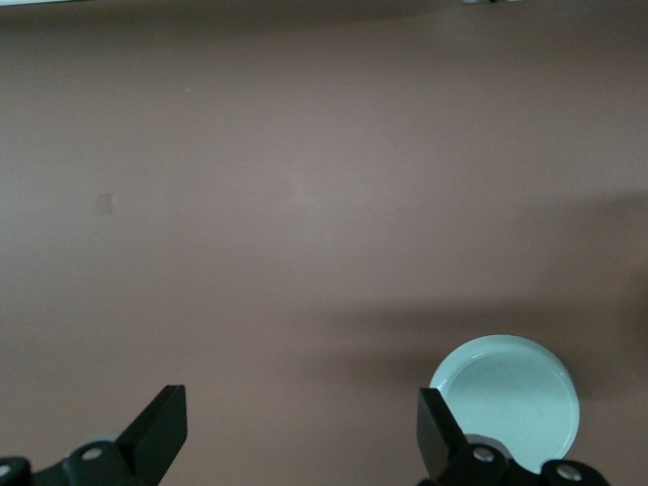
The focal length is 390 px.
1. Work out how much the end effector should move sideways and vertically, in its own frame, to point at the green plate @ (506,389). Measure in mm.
The alignment correction needed for the green plate @ (506,389) in the gripper's own frame is 223 millimetres right and 132 millimetres down.
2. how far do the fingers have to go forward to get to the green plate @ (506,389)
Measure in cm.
28.9 centimetres.
